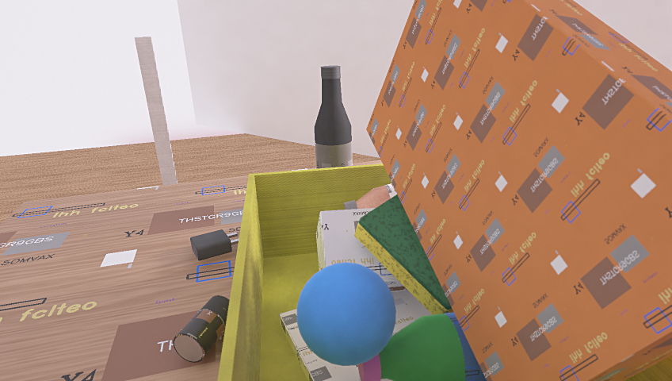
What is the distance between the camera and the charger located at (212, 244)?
57.4 cm

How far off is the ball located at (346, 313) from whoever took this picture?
27.4 cm

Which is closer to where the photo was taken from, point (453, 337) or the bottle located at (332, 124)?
point (453, 337)

